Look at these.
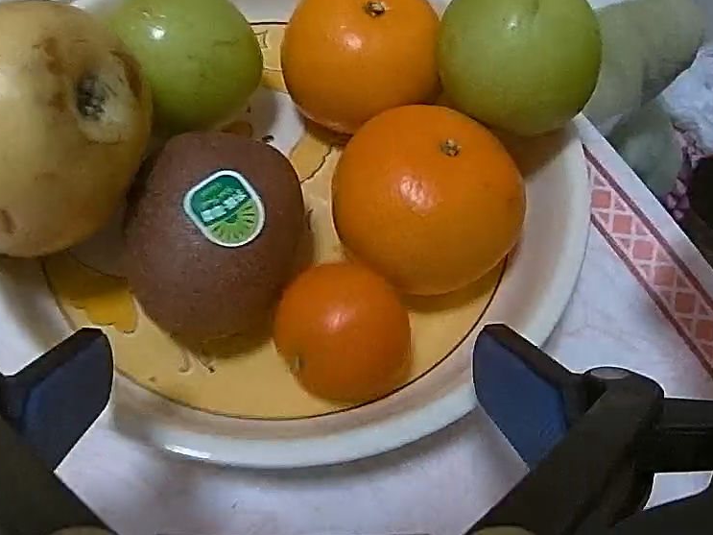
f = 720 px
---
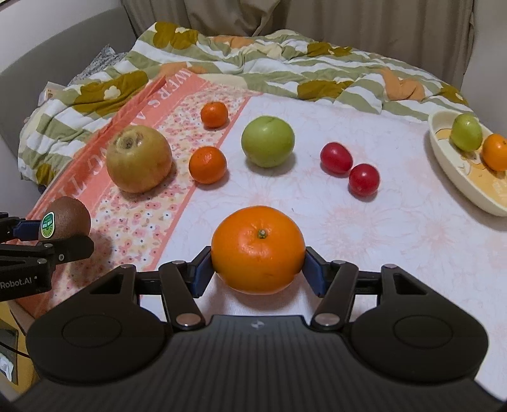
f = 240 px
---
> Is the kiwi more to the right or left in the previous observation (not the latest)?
Left
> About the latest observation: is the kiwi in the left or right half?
Left
